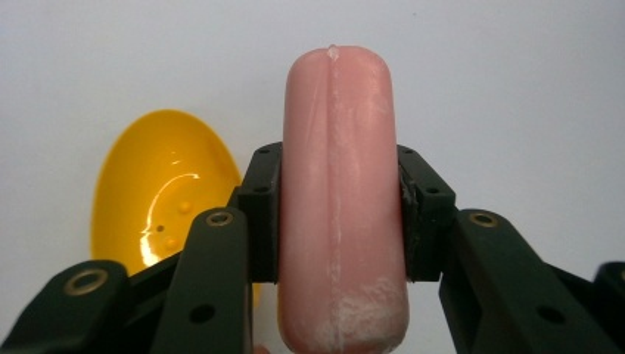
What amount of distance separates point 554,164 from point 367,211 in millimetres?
250

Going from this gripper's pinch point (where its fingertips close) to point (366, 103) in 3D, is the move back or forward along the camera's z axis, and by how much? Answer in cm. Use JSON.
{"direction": "back", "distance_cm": 1.9}

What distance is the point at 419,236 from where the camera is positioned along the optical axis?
0.263ft

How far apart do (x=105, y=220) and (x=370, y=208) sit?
13.4cm

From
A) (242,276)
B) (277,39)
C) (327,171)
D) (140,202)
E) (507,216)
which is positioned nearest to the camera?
(242,276)

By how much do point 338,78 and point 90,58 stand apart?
9.60 inches

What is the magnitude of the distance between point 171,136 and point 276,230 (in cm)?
12.1

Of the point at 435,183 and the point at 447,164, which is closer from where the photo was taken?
the point at 435,183

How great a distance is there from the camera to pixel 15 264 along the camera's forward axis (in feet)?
0.599

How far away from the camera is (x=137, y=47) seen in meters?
0.252

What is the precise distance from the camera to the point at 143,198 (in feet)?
0.570

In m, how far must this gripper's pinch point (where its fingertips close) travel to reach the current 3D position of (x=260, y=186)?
0.032

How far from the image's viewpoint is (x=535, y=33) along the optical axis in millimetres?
311

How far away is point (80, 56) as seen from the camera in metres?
0.243

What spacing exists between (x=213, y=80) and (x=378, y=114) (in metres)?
0.195

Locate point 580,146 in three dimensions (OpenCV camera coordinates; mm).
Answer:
(221, -25, 263)

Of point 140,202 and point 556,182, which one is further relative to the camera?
point 556,182

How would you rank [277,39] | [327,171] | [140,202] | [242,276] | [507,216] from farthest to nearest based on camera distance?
[277,39] > [507,216] > [140,202] > [327,171] > [242,276]

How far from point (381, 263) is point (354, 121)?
0.037 m

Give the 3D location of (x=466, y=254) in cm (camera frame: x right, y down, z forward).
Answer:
(3.3, 1.6, 6.8)

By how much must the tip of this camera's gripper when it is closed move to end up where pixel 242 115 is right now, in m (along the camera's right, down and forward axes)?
(-0.057, -0.041, 0.131)

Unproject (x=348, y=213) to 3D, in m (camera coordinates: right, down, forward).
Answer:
(0.009, 0.009, 0.079)

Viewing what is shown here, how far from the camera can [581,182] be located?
0.818ft

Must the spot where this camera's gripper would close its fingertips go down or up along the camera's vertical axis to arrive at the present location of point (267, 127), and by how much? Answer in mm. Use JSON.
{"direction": "up", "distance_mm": 32}

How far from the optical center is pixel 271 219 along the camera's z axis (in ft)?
0.265

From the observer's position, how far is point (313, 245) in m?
0.078

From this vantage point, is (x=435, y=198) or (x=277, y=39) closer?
(x=435, y=198)
